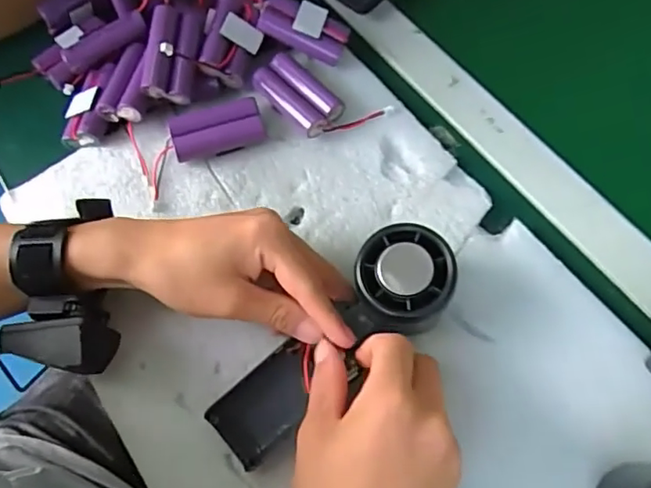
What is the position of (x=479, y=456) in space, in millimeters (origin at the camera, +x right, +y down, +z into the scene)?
(85, 118, 335)

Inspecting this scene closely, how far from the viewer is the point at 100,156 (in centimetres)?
42.9

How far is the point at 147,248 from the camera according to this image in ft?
1.066

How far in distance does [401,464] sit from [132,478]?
35.9 centimetres

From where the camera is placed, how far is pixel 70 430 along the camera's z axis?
0.532 metres

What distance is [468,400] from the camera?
0.350 meters

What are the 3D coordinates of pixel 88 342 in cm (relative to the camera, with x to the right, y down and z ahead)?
(-13.4, 5.5, 32.9)

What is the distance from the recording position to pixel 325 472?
0.895 feet

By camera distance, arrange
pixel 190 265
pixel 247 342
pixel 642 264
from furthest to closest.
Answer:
pixel 642 264, pixel 247 342, pixel 190 265

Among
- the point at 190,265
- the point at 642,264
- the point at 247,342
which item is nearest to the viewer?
the point at 190,265

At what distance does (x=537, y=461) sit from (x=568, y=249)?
0.467ft

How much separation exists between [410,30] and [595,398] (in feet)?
1.013

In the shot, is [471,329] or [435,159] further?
[435,159]

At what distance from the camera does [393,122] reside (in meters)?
0.435

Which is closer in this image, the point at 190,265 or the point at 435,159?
the point at 190,265

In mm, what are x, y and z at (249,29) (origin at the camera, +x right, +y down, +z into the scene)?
(-56, -158, 435)

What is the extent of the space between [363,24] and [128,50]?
0.185 meters

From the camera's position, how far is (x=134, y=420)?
1.116 feet

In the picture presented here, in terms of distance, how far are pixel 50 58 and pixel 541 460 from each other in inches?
17.80

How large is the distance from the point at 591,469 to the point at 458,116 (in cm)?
25.3

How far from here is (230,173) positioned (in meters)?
0.416

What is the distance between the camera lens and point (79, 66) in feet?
1.452

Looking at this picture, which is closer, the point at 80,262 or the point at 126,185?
the point at 80,262
